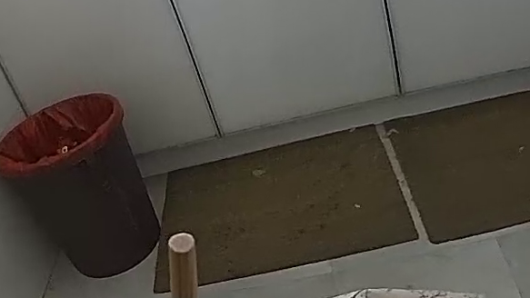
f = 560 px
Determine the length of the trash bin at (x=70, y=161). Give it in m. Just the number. 0.369
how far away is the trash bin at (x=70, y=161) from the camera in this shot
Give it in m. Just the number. 0.939
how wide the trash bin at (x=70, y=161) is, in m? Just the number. 0.221
